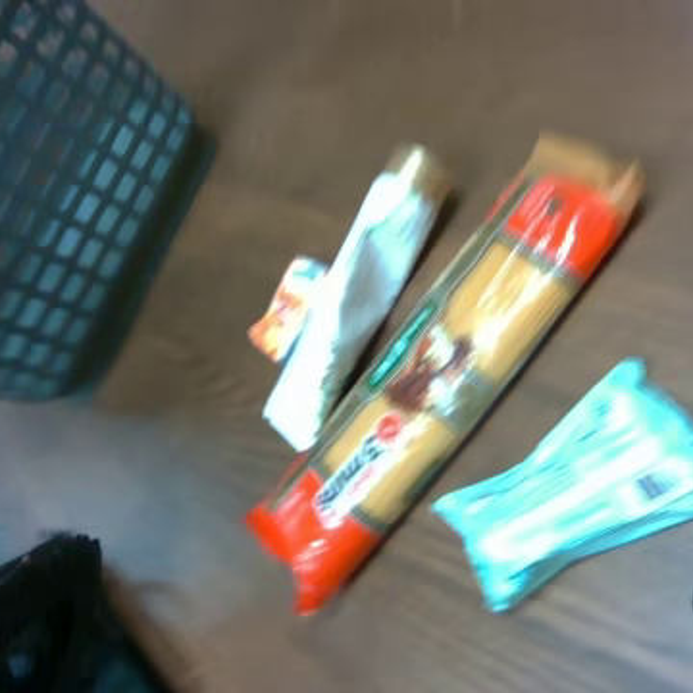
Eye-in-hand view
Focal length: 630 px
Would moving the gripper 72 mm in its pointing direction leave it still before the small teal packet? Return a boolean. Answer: True
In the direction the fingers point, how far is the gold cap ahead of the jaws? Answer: 358 mm
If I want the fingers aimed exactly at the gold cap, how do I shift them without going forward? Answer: Right 11 mm, up 7 mm
